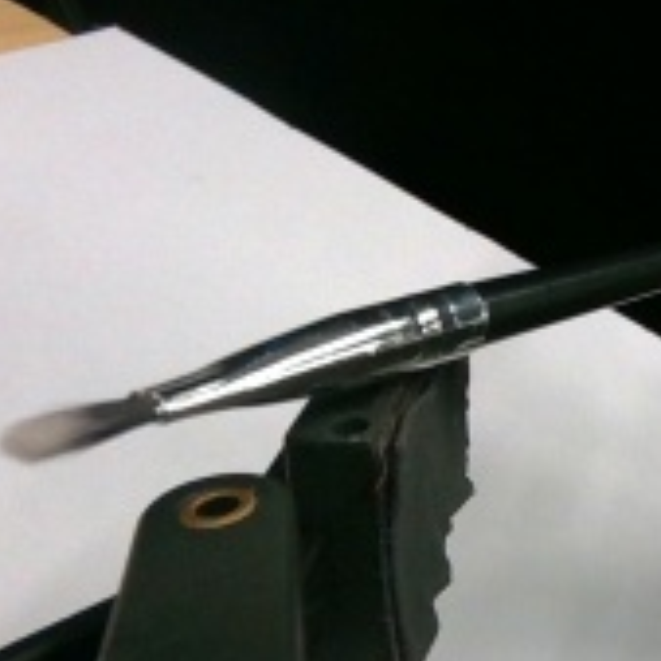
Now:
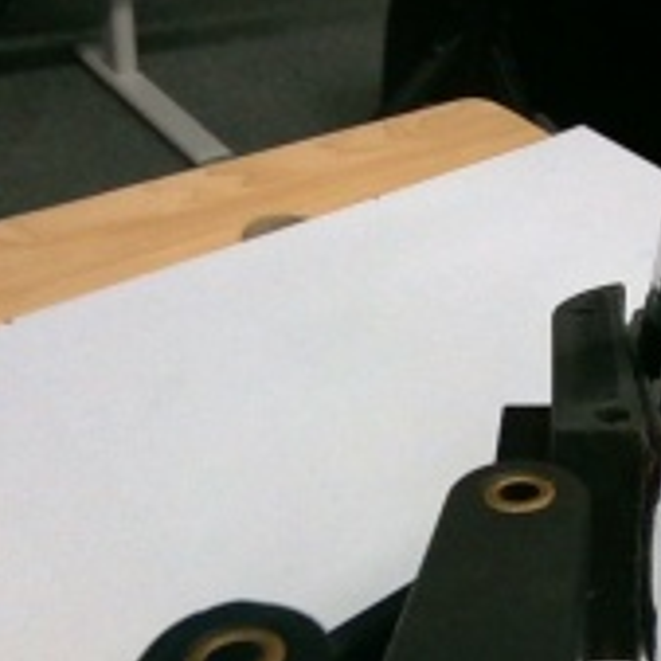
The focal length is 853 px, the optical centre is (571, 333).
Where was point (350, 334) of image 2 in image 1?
out of view
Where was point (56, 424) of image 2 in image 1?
out of view
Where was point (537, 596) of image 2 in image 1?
on the gripper
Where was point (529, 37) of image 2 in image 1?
out of view
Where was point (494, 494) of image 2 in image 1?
on the gripper
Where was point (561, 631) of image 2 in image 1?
on the gripper
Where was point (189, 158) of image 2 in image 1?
out of view
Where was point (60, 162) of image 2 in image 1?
out of view
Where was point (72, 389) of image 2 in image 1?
out of view
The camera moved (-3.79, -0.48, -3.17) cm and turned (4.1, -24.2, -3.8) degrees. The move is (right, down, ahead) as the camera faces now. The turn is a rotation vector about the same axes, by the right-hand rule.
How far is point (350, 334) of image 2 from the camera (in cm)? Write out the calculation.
Match in image 1: out of view, so can't triangulate
Depth by eye ≈ 39.6 cm
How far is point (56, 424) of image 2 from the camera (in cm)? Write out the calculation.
Match in image 1: out of view, so can't triangulate
Depth by eye ≈ 31.9 cm
